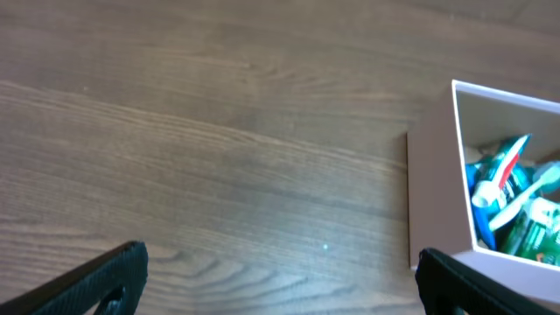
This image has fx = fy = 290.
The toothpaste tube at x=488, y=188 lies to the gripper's right.
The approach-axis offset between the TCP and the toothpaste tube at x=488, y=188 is 17 cm.
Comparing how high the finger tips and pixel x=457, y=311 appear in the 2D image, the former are higher.
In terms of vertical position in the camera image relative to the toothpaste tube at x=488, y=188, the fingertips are further down.
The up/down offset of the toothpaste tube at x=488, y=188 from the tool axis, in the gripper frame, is 8 cm down.
